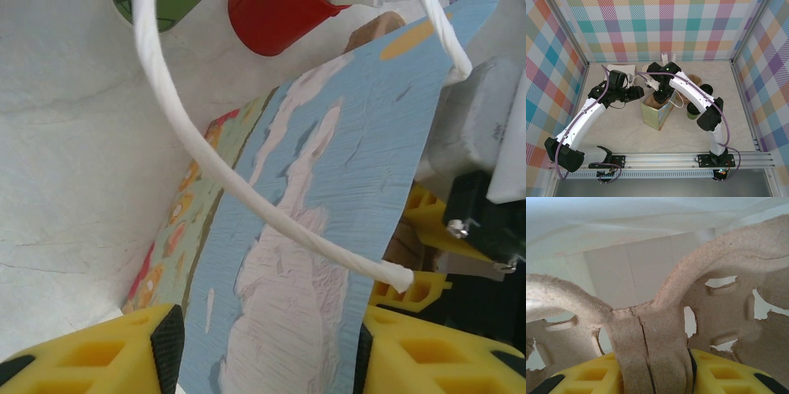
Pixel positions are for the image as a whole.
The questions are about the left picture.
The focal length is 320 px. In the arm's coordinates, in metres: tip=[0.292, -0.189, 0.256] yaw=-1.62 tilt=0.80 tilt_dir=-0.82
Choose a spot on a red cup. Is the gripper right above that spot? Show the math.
Red cup: pixel (279, 20)
Going straight down, the gripper lands at: (104, 257)
Gap right in the picture ≈ 0.143 m
Gap up in the picture ≈ 0.234 m
Picture right, in the arm's axes = (cos(yaw), sin(yaw)) = (cos(-1.62), sin(-1.62)) = (-0.049, -0.999)
Picture up, in the arm's axes = (-sin(yaw), cos(yaw)) = (0.999, -0.049)
Move = gap right × picture right + gap up × picture up = 0.143 × (-0.049, -0.999) + 0.234 × (0.999, -0.049) = (0.227, -0.154) m
Goal = tip + move = (0.292, -0.189) + (0.227, -0.154) = (0.519, -0.343) m
Length of the move = √(0.227² + (-0.154)²) = 0.274 m
Lined up (within 0.02 m)? 0.274 ≥ 0.02, so no
